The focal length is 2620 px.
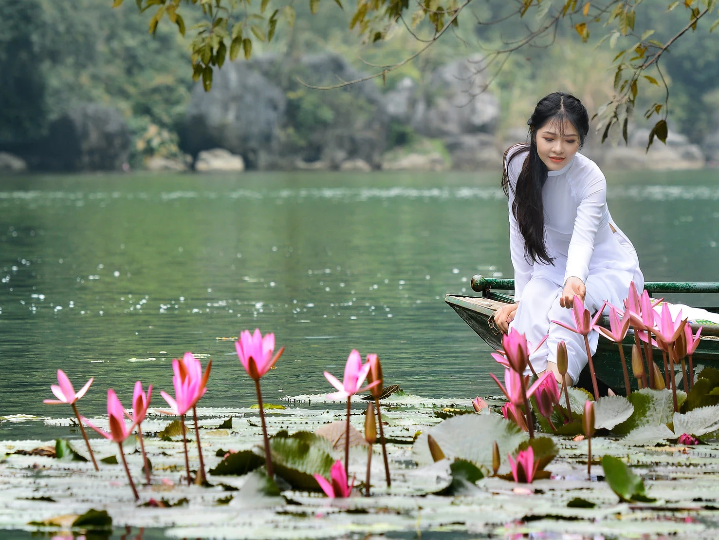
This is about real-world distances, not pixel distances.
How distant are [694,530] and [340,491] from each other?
4.14 feet

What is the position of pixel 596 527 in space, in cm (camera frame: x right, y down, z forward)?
(69, 75, 767)

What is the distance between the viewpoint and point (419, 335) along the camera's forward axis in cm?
2013

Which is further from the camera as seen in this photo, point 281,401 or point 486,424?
point 281,401

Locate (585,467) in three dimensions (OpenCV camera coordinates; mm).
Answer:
(811, 707, 9409)

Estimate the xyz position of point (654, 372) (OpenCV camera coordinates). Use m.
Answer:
(1.25, 0.44, 11.13)

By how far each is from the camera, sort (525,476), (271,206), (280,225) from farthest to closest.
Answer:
(271,206) → (280,225) → (525,476)

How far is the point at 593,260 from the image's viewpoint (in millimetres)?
12956

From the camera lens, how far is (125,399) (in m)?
14.0

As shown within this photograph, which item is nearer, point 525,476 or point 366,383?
point 525,476

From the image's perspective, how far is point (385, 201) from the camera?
71695mm

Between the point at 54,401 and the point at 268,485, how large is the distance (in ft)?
3.48

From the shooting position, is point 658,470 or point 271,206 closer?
point 658,470

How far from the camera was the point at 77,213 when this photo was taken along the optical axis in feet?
187

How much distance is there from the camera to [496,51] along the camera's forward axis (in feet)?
51.8

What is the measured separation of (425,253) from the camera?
37055 mm

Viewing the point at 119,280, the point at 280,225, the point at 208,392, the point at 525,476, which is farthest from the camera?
the point at 280,225

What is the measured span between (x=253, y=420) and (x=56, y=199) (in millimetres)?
57914

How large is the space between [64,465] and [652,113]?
193 inches

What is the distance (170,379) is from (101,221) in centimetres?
3622

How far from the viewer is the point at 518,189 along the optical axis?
1278 cm

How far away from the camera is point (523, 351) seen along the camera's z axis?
9.12m

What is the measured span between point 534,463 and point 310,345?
10113mm
